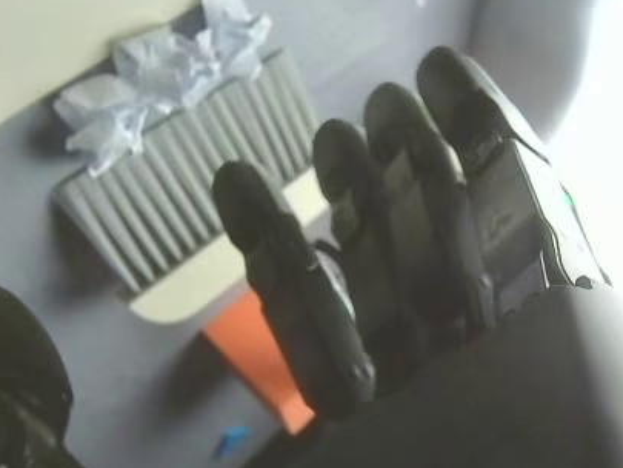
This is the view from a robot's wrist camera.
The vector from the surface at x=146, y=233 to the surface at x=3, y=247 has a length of 2.5 in.
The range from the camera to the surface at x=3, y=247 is 10.6 in.
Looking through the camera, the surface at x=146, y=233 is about 11.7 in away.
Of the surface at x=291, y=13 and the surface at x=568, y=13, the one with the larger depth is the surface at x=568, y=13.
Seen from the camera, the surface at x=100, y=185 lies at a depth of 10.8 in.
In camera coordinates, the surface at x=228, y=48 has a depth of 10.5 in.
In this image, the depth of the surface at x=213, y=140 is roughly 11.8 in.
